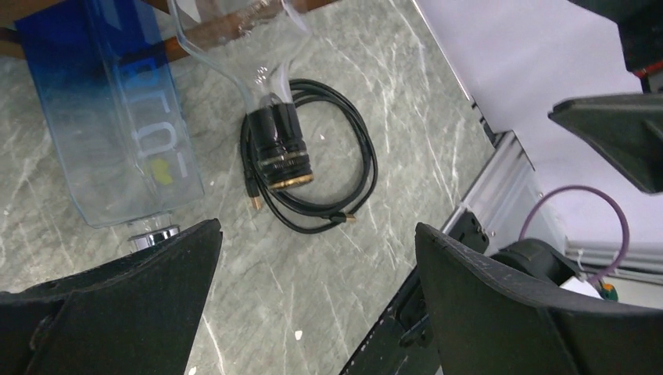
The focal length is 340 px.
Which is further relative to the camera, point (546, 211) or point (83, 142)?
point (546, 211)

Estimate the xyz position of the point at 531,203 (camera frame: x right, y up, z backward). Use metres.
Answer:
(0.359, -0.025, -0.599)

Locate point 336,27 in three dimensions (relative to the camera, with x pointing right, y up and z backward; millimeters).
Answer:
(7, 198, -410)

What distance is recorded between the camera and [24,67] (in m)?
0.256

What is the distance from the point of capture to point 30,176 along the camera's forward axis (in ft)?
0.832

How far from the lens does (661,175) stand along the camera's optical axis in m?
0.172

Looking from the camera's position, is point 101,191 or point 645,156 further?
point 101,191

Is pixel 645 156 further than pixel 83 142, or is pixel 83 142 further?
pixel 83 142

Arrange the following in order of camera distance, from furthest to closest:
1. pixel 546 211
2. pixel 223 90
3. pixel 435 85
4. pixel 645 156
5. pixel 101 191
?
pixel 546 211
pixel 435 85
pixel 223 90
pixel 101 191
pixel 645 156

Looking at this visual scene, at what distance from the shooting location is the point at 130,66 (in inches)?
9.06

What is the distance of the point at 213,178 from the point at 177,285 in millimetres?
229

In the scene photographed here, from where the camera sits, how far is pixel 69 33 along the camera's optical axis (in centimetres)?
20.7

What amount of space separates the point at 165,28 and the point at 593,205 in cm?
68.9

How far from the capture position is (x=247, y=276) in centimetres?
33.4

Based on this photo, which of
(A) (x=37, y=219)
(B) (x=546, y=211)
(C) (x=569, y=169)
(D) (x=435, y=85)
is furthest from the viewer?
(B) (x=546, y=211)

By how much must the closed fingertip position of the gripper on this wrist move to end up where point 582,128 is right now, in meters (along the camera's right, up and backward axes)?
(0.126, 0.047, -0.010)

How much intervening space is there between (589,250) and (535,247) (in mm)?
375

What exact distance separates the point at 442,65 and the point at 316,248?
342 mm

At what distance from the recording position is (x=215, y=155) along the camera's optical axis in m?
0.326

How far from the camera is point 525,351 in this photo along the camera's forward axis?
0.065 meters

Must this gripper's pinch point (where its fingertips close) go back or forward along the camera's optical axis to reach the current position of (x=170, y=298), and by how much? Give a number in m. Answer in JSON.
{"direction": "back", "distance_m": 0.046}

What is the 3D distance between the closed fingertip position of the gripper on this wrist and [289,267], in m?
0.221

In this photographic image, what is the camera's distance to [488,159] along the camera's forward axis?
1.803ft

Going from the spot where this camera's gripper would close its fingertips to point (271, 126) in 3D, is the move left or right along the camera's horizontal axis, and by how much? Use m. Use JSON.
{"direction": "left", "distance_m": 0.027}

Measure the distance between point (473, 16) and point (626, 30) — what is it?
1.063ft

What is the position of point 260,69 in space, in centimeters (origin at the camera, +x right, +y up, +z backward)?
(-3.9, 6.7, -18.8)

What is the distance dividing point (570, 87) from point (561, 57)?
0.047m
